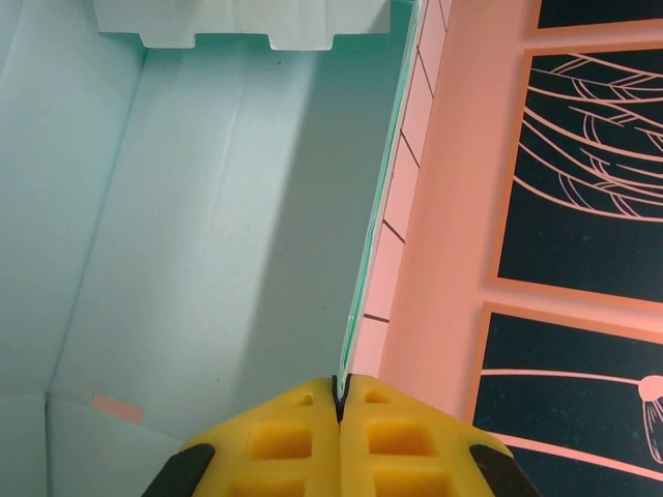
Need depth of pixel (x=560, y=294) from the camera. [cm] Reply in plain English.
Relative to the camera, pixel (x=560, y=294) sits at a depth of 47.0 cm.
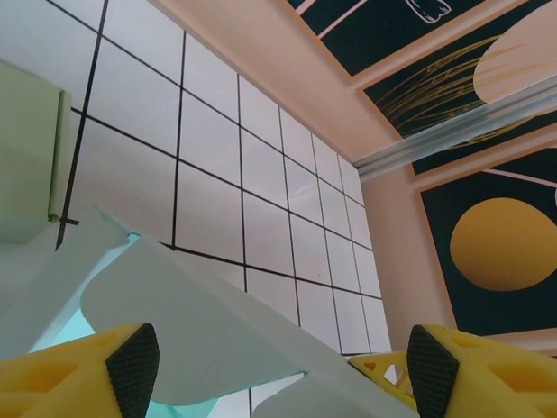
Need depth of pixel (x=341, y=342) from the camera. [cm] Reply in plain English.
Relative to the camera, pixel (x=341, y=342) sits at a depth of 52.7 cm.
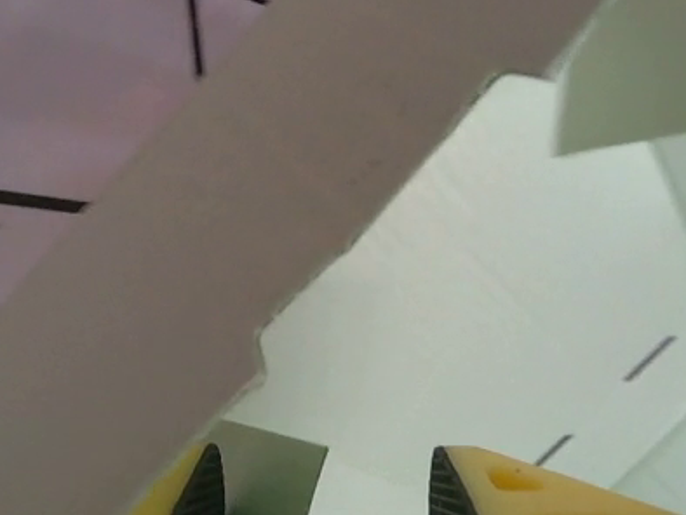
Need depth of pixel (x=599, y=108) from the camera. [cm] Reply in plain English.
Relative to the camera, pixel (x=599, y=108) sits at a depth of 9.6 cm.
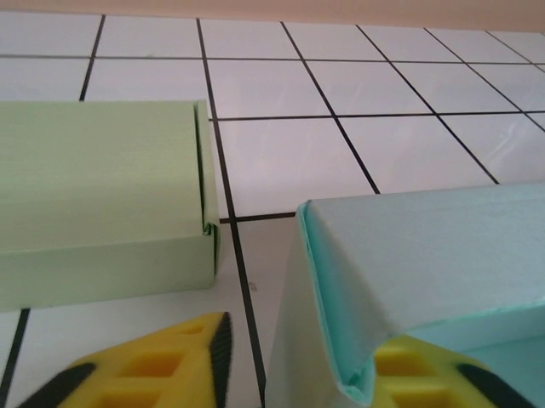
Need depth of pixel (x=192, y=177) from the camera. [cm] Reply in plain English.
Relative to the camera, pixel (x=192, y=177) sits at a depth of 16.1 cm.
